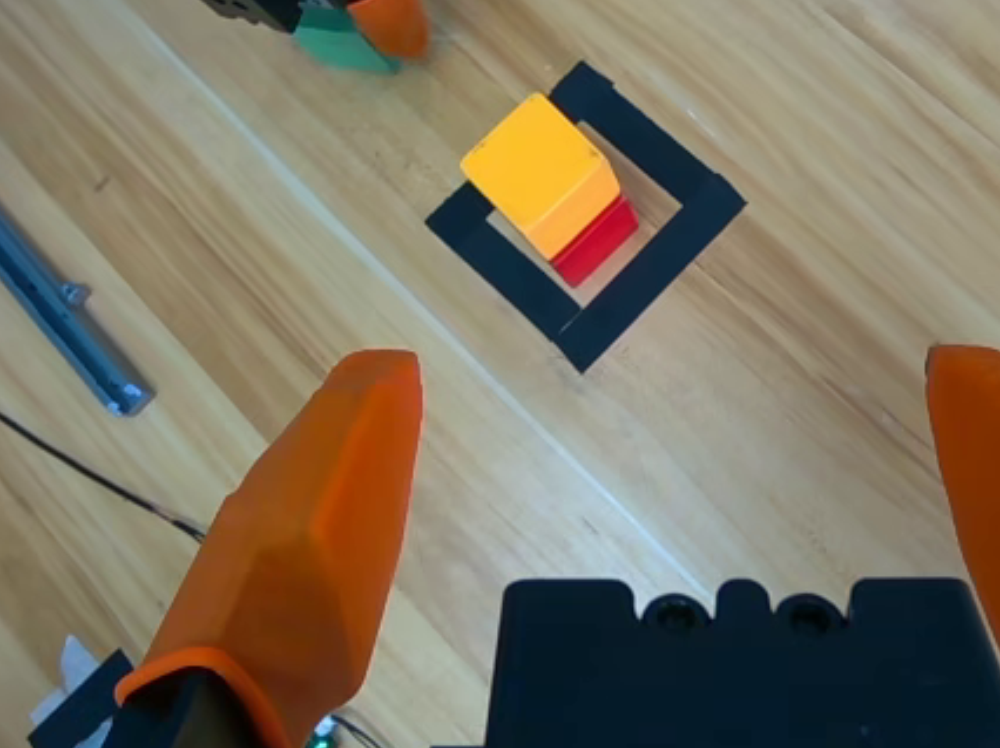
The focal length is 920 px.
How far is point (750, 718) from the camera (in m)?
0.071
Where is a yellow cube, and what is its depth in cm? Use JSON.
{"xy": [536, 167], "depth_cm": 32.6}
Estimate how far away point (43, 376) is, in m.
0.427
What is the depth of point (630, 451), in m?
0.384
